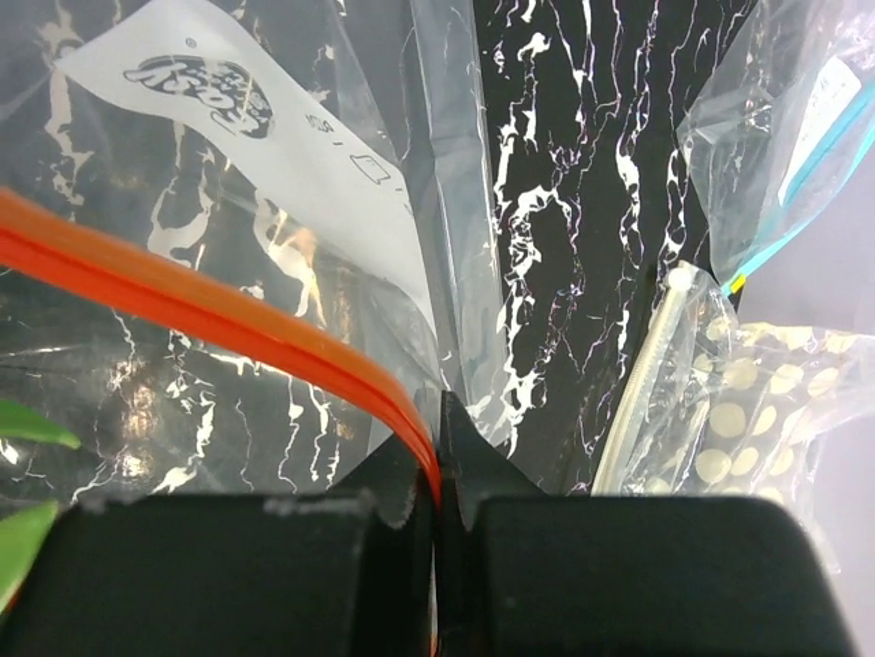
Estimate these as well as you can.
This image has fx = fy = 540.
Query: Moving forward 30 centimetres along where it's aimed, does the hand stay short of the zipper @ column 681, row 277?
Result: No
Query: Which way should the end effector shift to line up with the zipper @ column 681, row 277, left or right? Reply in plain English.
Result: Measured against the claw, the zipper @ column 681, row 277 lies right.
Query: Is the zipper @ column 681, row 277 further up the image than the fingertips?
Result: Yes.
